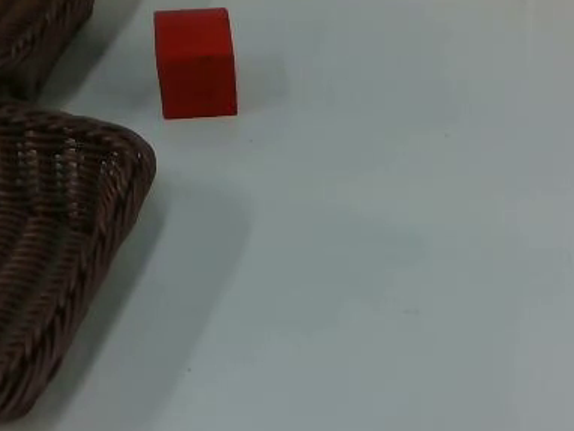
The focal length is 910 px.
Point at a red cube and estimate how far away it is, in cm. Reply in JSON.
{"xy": [193, 38], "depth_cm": 57.1}
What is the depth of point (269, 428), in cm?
44.5
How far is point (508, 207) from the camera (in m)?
0.543
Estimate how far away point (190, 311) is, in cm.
49.3
